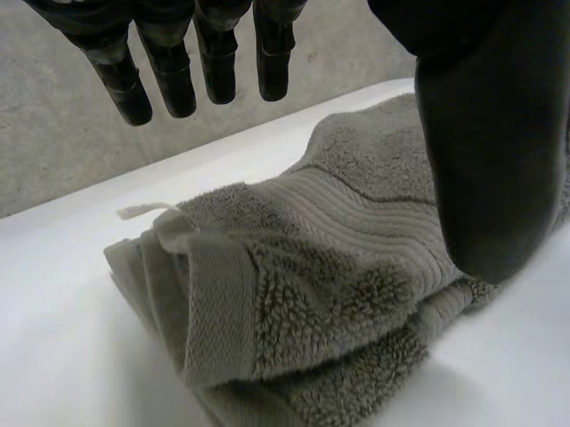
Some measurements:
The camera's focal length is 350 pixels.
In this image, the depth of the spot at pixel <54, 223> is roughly 463 millimeters.
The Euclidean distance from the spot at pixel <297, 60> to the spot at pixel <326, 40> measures 97 millimeters.
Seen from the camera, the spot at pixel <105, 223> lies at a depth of 428 millimeters.
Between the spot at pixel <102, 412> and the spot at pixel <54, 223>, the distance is 355 millimeters.
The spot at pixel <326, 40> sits 795 millimeters from the camera.
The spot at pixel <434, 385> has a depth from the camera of 167 millimeters.
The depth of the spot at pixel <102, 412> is 192 millimeters.
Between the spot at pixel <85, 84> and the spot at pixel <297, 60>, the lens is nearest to the spot at pixel <85, 84>.
